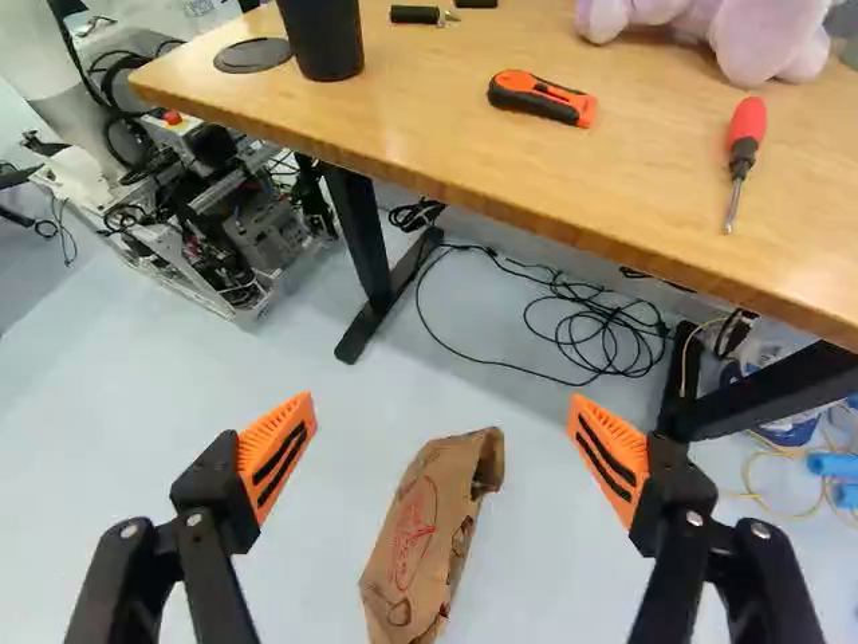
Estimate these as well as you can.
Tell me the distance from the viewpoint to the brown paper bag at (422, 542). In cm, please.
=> ~52.2 centimeters
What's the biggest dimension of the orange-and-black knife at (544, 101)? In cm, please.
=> ~10.3 centimeters
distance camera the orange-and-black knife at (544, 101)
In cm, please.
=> ~28.8 centimeters
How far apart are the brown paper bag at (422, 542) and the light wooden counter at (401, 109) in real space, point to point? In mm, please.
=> ~598 millimeters
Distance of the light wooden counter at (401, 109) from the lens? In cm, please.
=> ~30.0 centimeters
